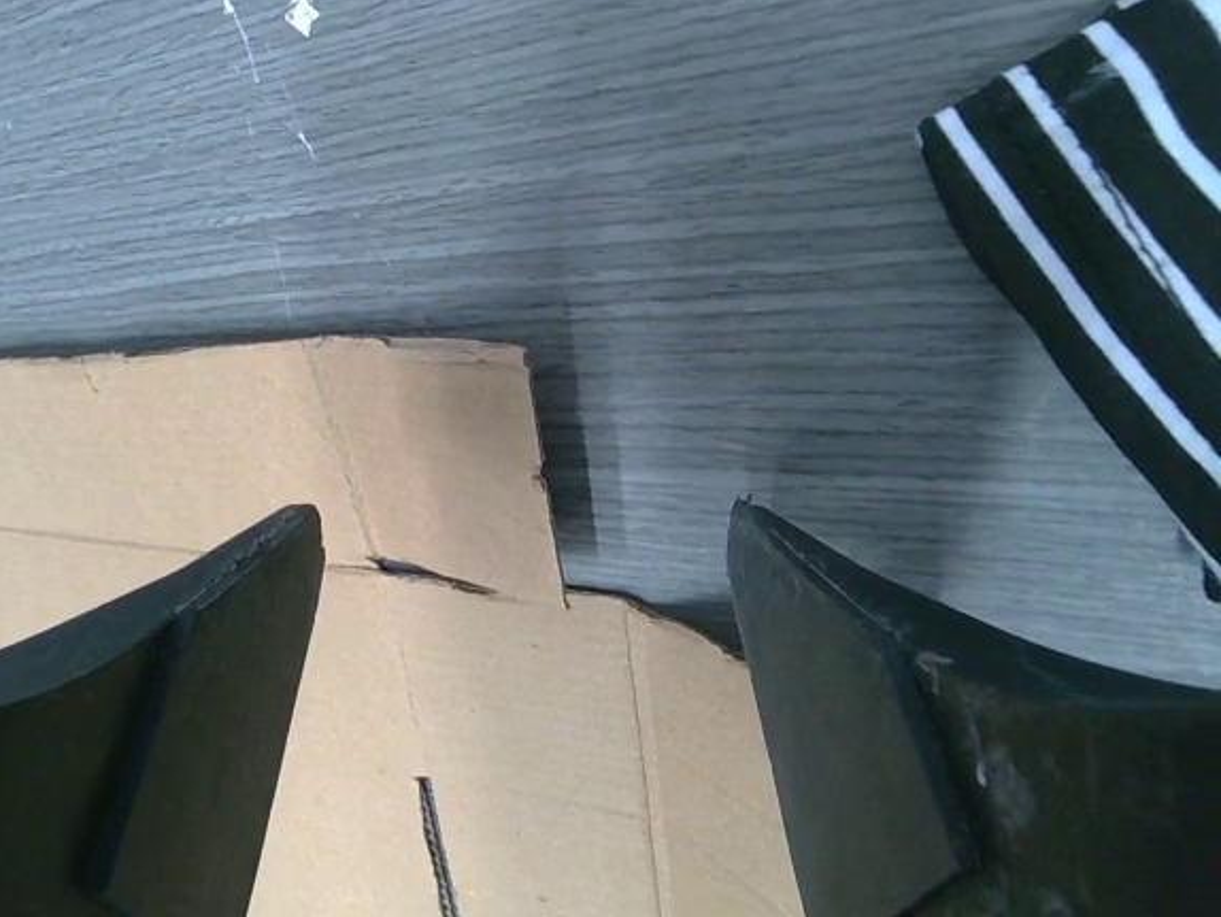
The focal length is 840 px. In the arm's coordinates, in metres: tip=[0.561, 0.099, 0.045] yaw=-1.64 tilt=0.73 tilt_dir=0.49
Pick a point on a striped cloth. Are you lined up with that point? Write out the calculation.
Striped cloth: at (1077, 167)
Going straight down, the gripper lands at: (570, 473)
Offset right in the image ≈ 0.078 m
Offset up in the image ≈ 0.061 m
Image right, in the arm's axes = (cos(yaw), sin(yaw)) = (cos(-1.64), sin(-1.64)) = (-0.069, -0.998)
Image up, in the arm's axes = (-sin(yaw), cos(yaw)) = (0.998, -0.069)
Move = offset right · image right + offset up · image up = 0.078 · (-0.069, -0.998) + 0.061 · (0.998, -0.069) = (0.055, -0.082) m
New position = tip + move = (0.561, 0.099) + (0.055, -0.082) = (0.616, 0.017) m
Distance to move = √(0.055² + (-0.082)²) = 0.099 m
Lined up (within 0.02 m)? 0.099 ≥ 0.02, so no
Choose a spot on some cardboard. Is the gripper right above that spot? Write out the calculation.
Cardboard: at (579, 741)
Going straight down, the gripper lands at: (570, 473)
Offset right in the image ≈ 0.002 m
Offset up in the image ≈ -0.066 m
Image right, in the arm's axes = (cos(yaw), sin(yaw)) = (cos(-1.64), sin(-1.64)) = (-0.069, -0.998)
Image up, in the arm's axes = (-sin(yaw), cos(yaw)) = (0.998, -0.069)
Move = offset right · image right + offset up · image up = 0.002 · (-0.069, -0.998) + (-0.066) · (0.998, -0.069) = (-0.066, 0.003) m
New position = tip + move = (0.561, 0.099) + (-0.066, 0.003) = (0.495, 0.102) m
Distance to move = √((-0.066)² + 0.003²) = 0.066 m
Lined up (within 0.02 m)? 0.066 ≥ 0.02, so no
